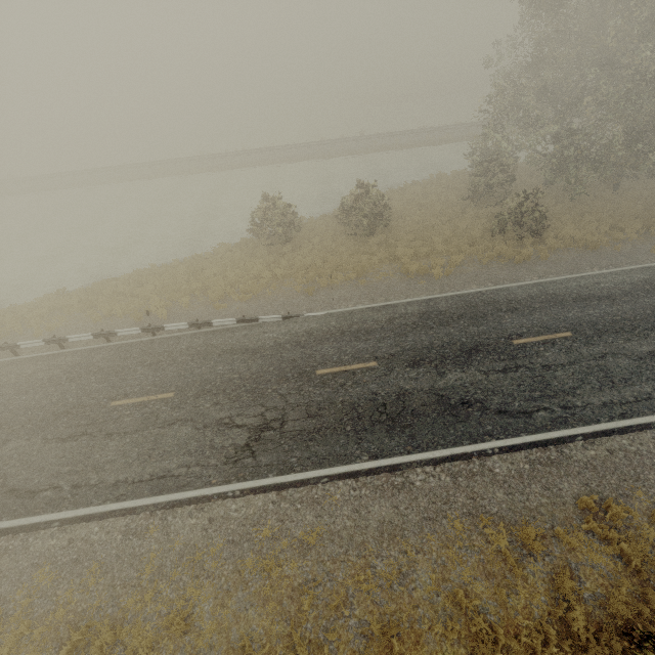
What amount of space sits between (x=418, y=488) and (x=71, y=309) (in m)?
18.7

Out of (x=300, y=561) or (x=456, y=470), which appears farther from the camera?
(x=456, y=470)

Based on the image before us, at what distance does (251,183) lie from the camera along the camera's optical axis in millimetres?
32688

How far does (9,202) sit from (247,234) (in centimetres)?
3307

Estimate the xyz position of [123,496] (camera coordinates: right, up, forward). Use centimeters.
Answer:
(-575, -477, 923)

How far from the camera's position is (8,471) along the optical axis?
1008cm

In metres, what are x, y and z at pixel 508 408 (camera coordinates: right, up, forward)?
(5.61, -2.53, 10.18)

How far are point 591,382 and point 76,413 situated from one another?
1743 centimetres

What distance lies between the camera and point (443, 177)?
26.3 metres

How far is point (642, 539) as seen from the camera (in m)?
7.04

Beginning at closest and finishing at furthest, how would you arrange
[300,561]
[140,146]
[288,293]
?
[300,561] < [288,293] < [140,146]

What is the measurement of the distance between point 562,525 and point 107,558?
11.3 meters

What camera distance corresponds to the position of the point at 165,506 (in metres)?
9.02

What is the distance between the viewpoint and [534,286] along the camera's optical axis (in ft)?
48.6

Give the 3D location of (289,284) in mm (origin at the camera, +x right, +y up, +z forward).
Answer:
(-2003, 2270, 17094)

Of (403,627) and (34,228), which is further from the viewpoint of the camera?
(34,228)

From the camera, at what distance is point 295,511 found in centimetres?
870

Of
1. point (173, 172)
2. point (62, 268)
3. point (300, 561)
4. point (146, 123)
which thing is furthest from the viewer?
point (146, 123)

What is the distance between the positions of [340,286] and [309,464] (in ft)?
30.9

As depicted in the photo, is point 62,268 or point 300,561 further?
point 62,268
